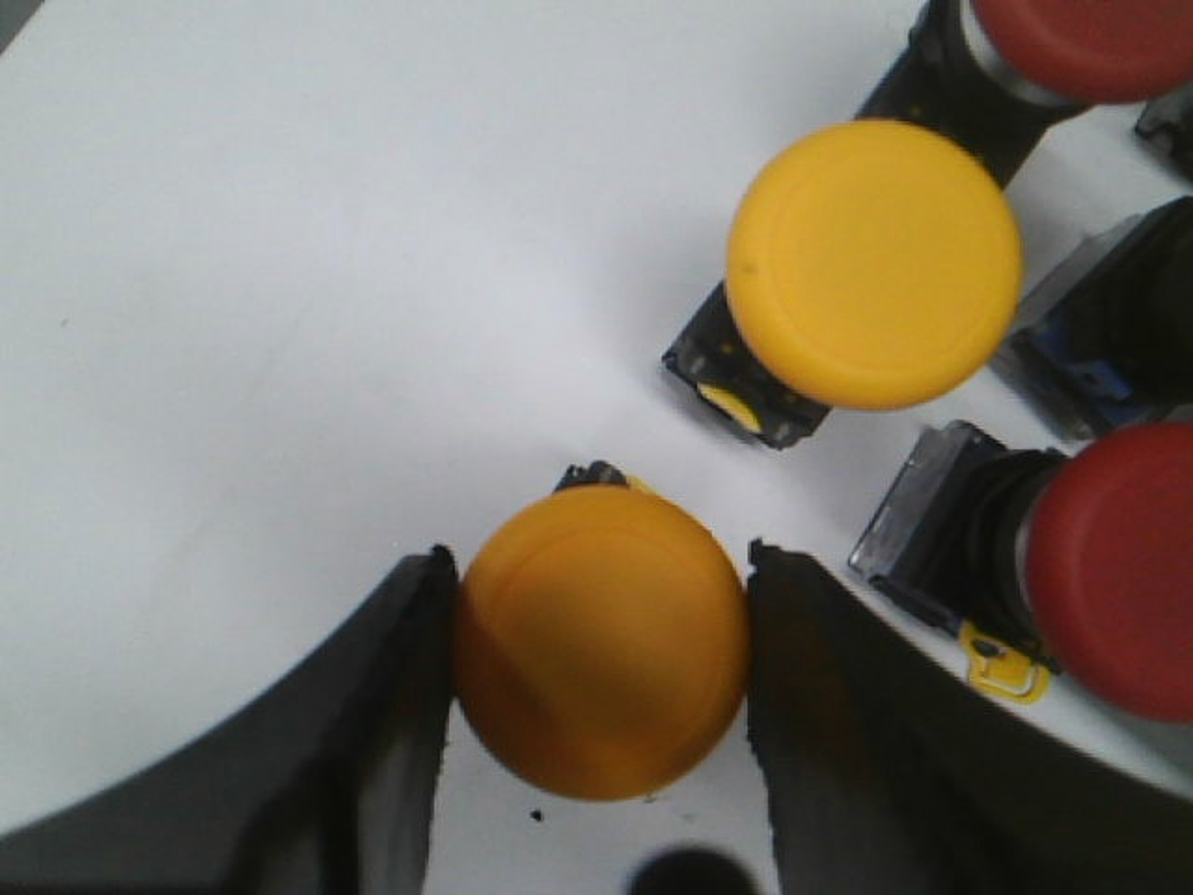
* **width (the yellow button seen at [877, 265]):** 3.8 centimetres.
